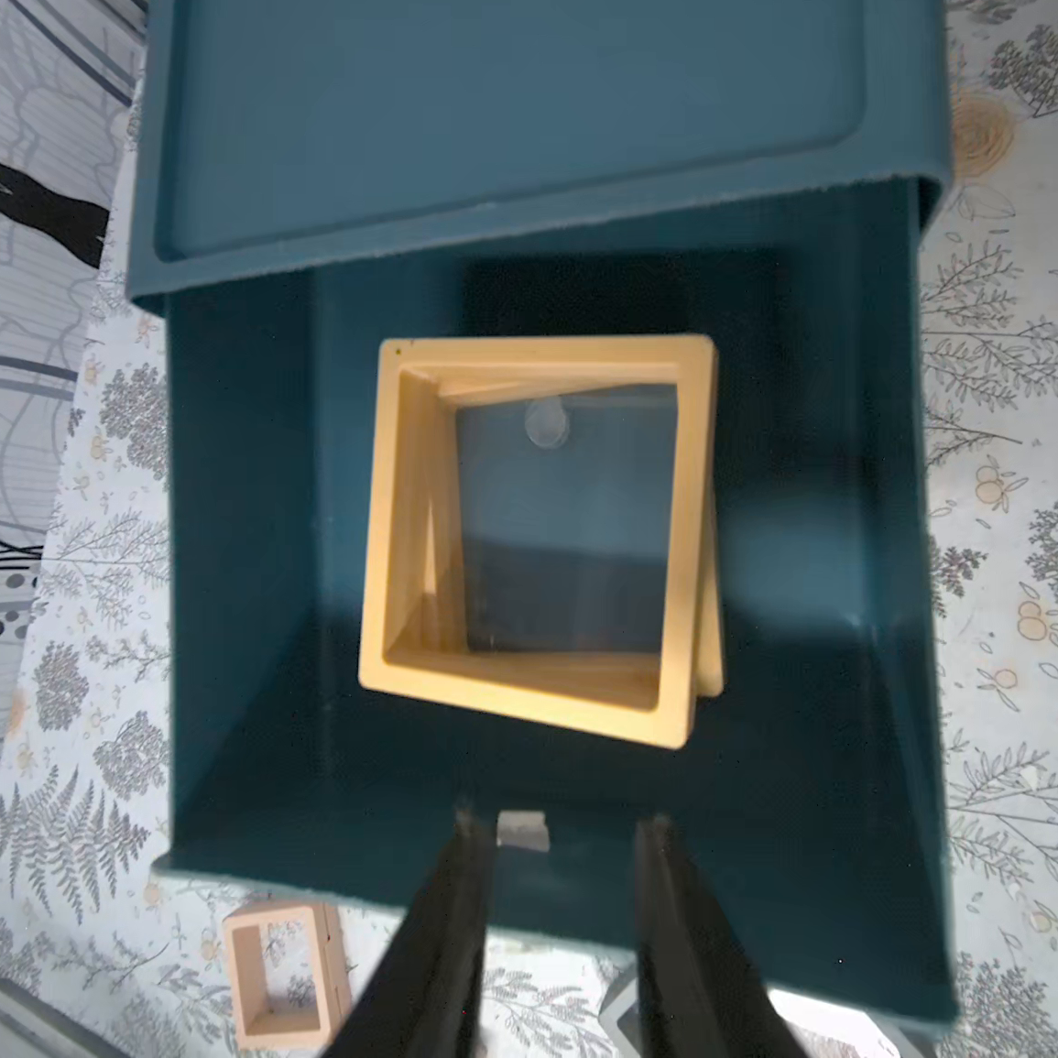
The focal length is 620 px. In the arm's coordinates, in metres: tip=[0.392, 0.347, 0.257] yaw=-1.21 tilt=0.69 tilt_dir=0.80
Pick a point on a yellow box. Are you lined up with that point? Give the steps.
Yellow box: pixel (627, 697)
Spot straight below the gripper: (714, 683)
Error right in the image ≈ -0.003 m
Error up in the image ≈ 0.016 m, ignoring height (the point only appears below the landing spot because of the viewpoint)
Image right, in the arm's axes = (cos(yaw), sin(yaw)) = (cos(-1.21), sin(-1.21)) = (0.353, -0.936)
Image up, in the arm's axes = (-sin(yaw), cos(yaw)) = (0.936, 0.353)
Move = error right × image right + error up × image up = -0.003 × (0.353, -0.936) + 0.016 × (0.936, 0.353) = (0.014, 0.008) m
Goal = tip + move = (0.392, 0.347) + (0.014, 0.008) = (0.406, 0.355) m
Length of the move = √(0.014² + 0.008²) = 0.016 m
Lined up (within 0.02 m)? 0.016 < 0.02, so yes
